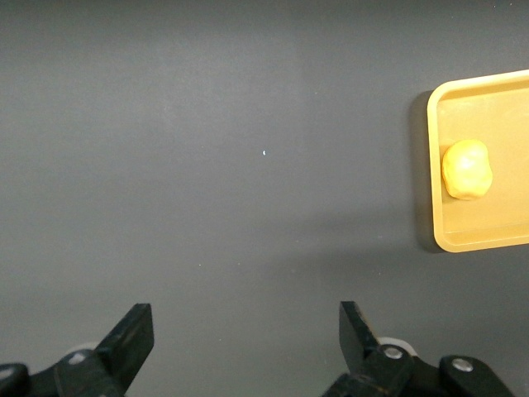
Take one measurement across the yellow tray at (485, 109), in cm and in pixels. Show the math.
Actual span ≈ 26.1 cm
Edges: (478, 78), (478, 249)
Span in the image = 249 - 78 = 171 px
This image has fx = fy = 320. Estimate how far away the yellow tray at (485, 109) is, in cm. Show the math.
Depth = focal length * actual span / span in the image = 320 * 26.1 / 171 = 48.8 cm
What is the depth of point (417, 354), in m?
0.561
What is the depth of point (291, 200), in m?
0.522
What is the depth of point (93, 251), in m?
0.542
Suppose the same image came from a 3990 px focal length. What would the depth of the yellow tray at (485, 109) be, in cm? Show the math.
Depth = focal length * actual span / span in the image = 3990 * 26.1 / 171 = 609.0 cm
